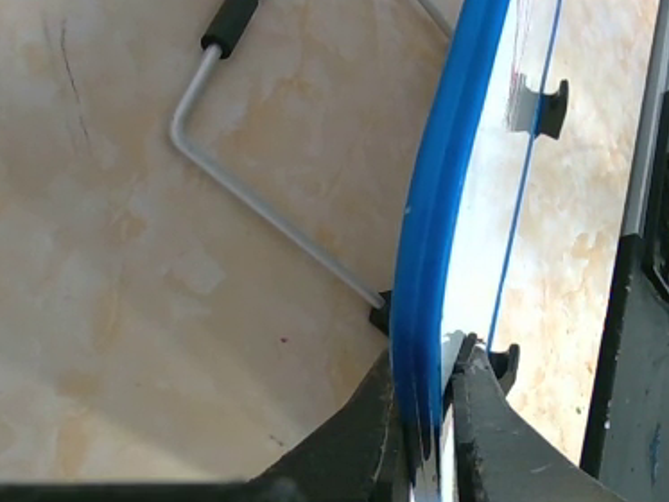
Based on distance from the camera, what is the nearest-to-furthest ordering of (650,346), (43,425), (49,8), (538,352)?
(43,425) < (49,8) < (538,352) < (650,346)

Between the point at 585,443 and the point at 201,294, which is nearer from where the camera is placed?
the point at 201,294

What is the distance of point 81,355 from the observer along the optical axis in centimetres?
19.3

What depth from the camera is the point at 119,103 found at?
0.703ft

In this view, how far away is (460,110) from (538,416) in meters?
0.284

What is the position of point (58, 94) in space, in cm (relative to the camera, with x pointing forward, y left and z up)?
(20.2, 7.4, 4.2)

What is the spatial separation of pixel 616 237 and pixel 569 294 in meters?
0.088

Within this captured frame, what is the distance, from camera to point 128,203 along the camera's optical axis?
0.210 meters

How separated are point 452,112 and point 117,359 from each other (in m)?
0.137

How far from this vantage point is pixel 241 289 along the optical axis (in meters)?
0.232

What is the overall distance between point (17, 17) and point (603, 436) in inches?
13.57

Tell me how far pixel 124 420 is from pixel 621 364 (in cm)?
32.0

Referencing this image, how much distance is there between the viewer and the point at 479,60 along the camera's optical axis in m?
0.095

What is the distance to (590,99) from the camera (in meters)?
0.461

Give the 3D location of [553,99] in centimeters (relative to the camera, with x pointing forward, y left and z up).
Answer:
(34.8, -11.1, 7.7)

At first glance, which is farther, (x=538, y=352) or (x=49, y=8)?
(x=538, y=352)

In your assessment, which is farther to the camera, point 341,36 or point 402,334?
point 341,36

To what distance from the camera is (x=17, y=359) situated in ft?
0.596

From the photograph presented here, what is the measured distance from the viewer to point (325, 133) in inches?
10.72

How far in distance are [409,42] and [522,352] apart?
0.527 feet

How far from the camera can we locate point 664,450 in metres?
0.437

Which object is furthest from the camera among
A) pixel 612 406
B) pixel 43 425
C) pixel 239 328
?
pixel 612 406

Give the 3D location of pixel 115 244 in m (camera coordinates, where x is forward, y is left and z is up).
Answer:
(0.205, 0.060, 0.002)
